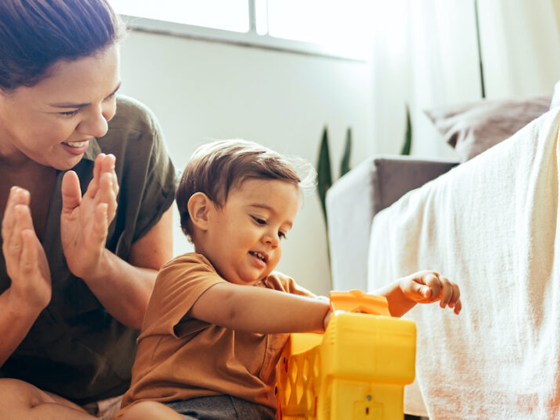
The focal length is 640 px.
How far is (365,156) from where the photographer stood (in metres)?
2.42

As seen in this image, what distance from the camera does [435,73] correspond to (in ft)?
7.76

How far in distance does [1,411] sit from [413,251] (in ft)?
2.69

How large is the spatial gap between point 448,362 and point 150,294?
1.75 ft

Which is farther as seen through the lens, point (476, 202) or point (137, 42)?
point (137, 42)

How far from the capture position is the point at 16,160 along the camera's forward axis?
0.90 m

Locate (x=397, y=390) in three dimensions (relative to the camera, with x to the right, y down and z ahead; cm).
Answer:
(11, 18, 62)

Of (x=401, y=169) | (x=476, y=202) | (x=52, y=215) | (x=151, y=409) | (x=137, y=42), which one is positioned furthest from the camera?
(x=137, y=42)

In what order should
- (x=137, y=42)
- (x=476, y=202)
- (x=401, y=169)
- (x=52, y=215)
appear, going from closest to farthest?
(x=52, y=215)
(x=476, y=202)
(x=401, y=169)
(x=137, y=42)

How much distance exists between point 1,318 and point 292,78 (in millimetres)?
1688

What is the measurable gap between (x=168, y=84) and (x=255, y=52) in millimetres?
353

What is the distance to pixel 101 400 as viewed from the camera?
3.25ft

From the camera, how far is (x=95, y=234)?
79 centimetres

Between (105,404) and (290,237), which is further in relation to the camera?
(290,237)

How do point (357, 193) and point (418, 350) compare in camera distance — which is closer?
point (418, 350)

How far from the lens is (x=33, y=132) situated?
800 millimetres

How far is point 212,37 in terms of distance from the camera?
2210 millimetres

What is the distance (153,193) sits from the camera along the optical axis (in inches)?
39.6

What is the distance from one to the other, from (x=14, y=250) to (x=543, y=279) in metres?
0.72

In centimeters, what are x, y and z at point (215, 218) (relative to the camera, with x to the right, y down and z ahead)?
(-9, 1, 87)

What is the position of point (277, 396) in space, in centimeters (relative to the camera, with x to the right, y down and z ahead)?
(0, 24, 81)

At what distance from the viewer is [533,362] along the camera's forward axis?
92 cm

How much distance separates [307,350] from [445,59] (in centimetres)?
188
